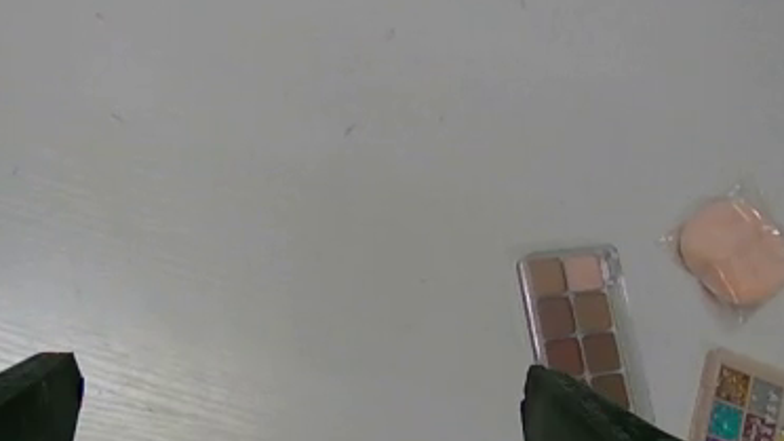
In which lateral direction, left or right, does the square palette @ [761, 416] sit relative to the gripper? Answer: right
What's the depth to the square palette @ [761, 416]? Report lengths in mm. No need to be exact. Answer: roughly 426 millimeters
